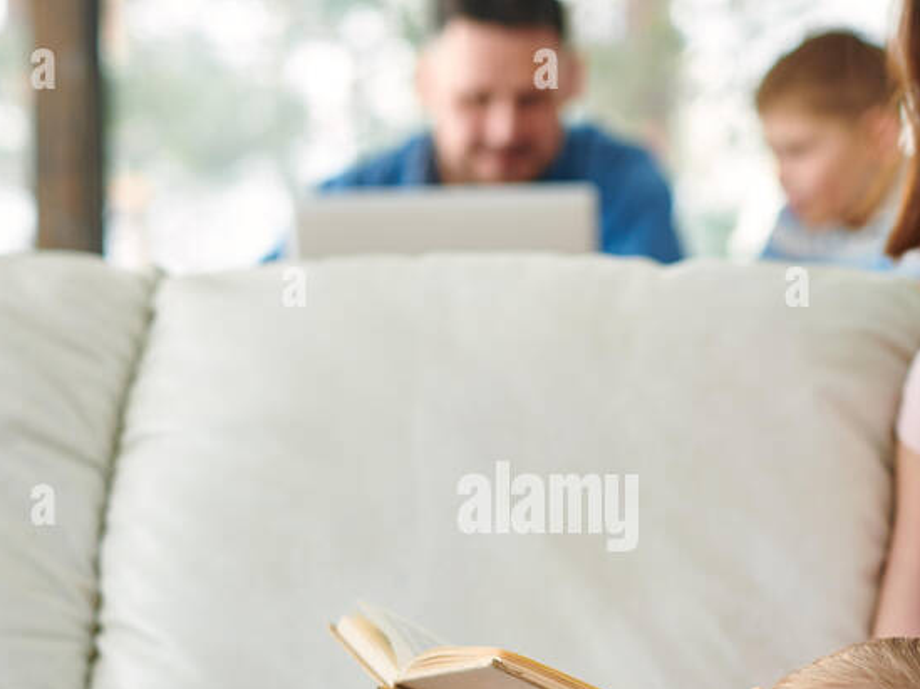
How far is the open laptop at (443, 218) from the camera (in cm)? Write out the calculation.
Endpoints: (293, 226), (599, 218)
Actual size ≈ 34.4 cm
Size in pixels = sqrt((599 - 293)^2 + (226 - 218)^2) = 306 px
Focal length ≈ 1790 px
Distance = focal length * actual size / size in pixels = 1790 * 34.4 / 306 = 201.2 cm
